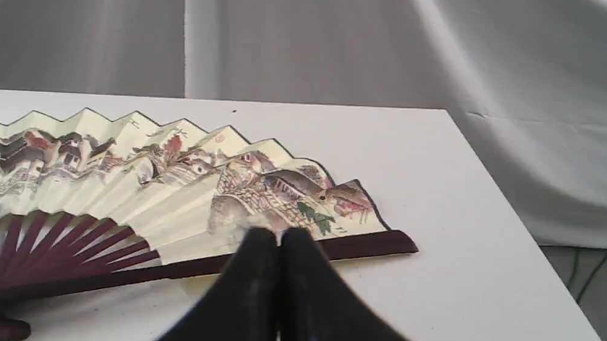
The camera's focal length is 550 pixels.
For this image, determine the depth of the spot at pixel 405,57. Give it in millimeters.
The camera is 1398 mm from the spot at pixel 405,57.

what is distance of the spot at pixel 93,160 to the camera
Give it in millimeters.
Looks like 522 mm.

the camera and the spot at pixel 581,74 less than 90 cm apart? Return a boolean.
false

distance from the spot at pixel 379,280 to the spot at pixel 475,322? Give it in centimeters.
That's roughly 7.0 cm.

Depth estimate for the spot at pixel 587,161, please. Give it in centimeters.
Roughly 155.6 cm.

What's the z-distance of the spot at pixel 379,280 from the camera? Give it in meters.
Somewhere near 0.423 m.

